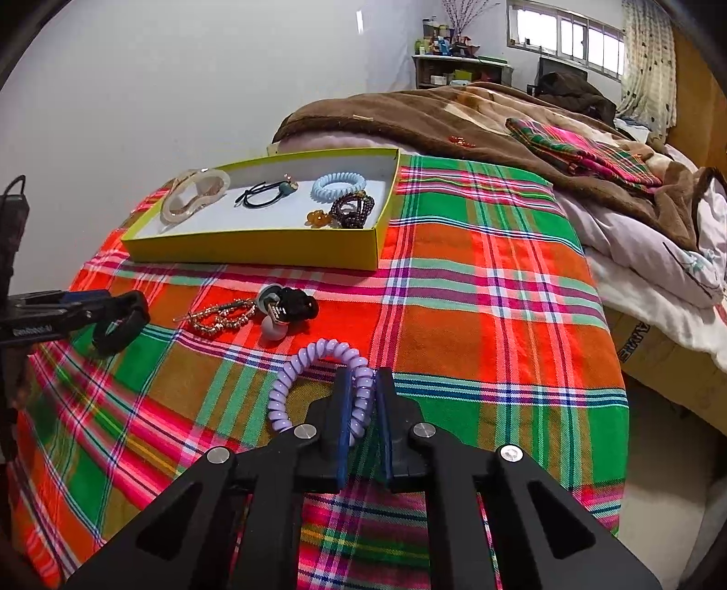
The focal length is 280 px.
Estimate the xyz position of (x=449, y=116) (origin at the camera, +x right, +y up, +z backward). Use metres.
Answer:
(0.191, 0.397, -0.514)

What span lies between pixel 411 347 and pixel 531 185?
248 millimetres

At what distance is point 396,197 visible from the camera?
0.250 meters

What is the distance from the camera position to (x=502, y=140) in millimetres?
465

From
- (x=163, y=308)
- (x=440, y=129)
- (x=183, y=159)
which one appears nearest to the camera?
(x=163, y=308)

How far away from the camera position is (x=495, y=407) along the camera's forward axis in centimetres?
11.4

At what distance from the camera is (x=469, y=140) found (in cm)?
46.2

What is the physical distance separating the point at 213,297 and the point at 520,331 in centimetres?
20.0

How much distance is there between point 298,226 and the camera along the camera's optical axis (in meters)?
0.227

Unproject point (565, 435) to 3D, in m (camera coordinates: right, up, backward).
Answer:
(0.098, -0.066, -0.097)

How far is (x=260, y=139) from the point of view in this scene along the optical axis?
1053 mm

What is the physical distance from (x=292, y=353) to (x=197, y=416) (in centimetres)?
6.6

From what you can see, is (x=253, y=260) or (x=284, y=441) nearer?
(x=284, y=441)

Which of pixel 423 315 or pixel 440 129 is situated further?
pixel 440 129

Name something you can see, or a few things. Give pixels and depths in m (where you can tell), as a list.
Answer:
- purple coil tie (312,378)
- black hair tie (264,192)
- gold clip (221,316): 0.168 m
- grey ball (274,328): 0.147 m
- brown blanket (408,117): 0.470 m
- black band (117,325)

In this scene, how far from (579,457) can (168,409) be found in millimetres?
220

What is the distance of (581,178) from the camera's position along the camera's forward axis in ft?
1.183

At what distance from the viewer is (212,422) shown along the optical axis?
0.398 feet
